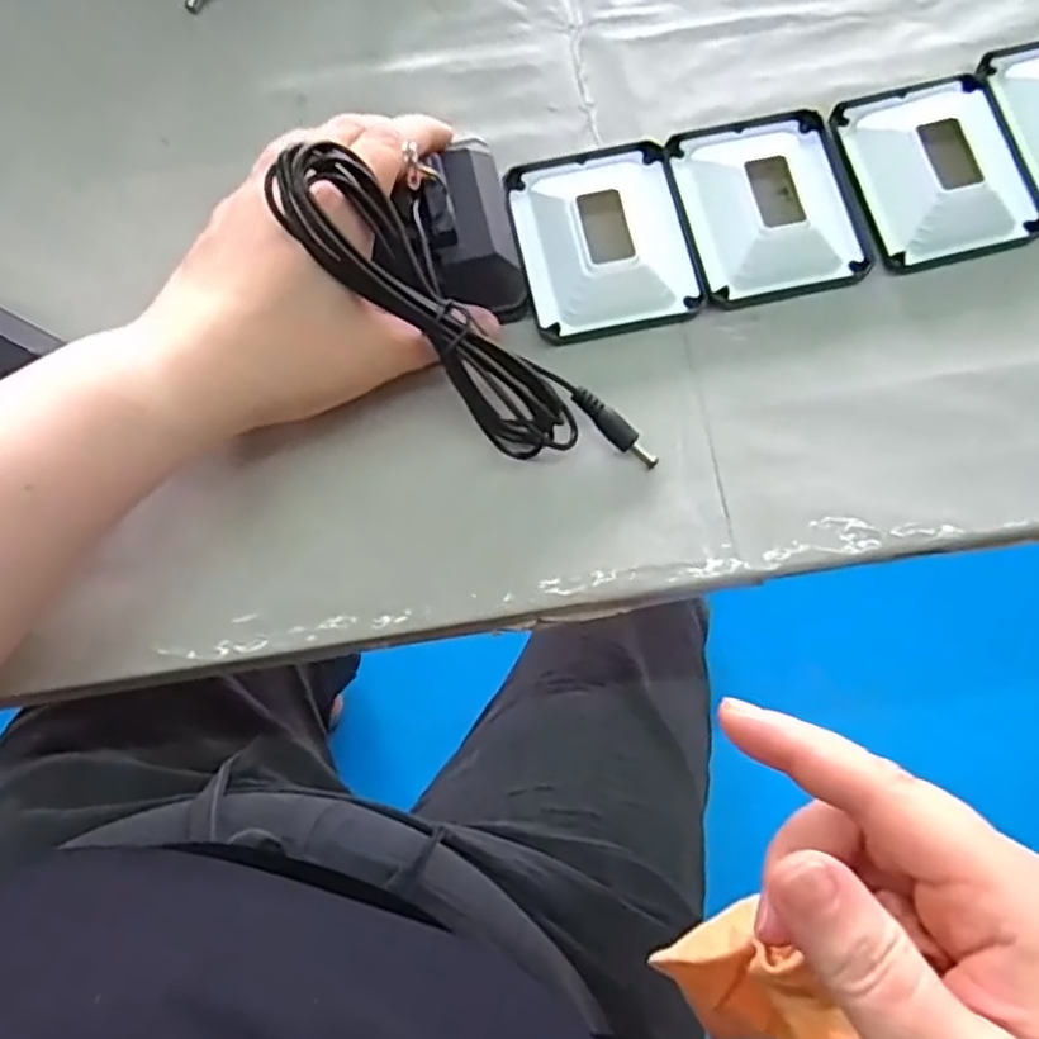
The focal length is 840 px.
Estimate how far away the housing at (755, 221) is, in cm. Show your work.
Endpoints: (747, 121), (798, 295)
Physical size ≈ 7.4 cm
Size in the image = √((798 - 747)² + (295 - 121)²) = 181 px
Distance = focal length · physical size / size in the image = 840 · 7.4 / 181 = 34.3 cm
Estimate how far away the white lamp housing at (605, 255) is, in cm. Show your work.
Endpoints: (586, 153), (624, 331)
Physical size ≈ 7.3 cm
Size in the image = √((624 - 586)² + (331 - 153)²) = 182 px
Distance = focal length · physical size / size in the image = 840 · 7.3 / 182 = 33.7 cm
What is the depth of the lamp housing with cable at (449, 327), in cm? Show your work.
Endpoints: (330, 142), (649, 468)
Physical size ≈ 15.9 cm
Size in the image = √((649 - 330)² + (468 - 142)²) = 456 px
Distance = focal length · physical size / size in the image = 840 · 15.9 / 456 = 29.3 cm
